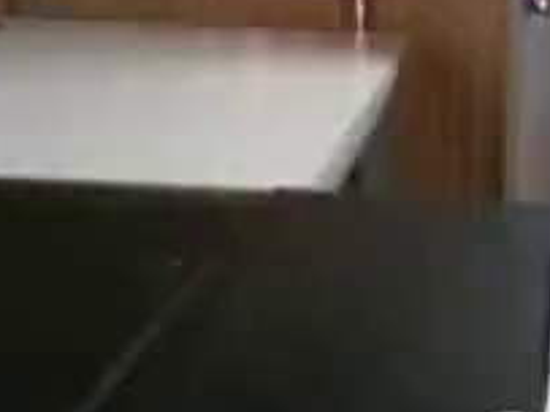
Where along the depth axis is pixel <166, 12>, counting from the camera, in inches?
Around 49.3 inches
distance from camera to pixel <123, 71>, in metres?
Around 0.935 metres
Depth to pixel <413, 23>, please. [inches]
Around 42.3 inches
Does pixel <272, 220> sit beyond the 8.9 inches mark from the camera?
Yep
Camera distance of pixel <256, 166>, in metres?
Around 0.643 metres
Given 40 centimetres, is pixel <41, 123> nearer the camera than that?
Nope
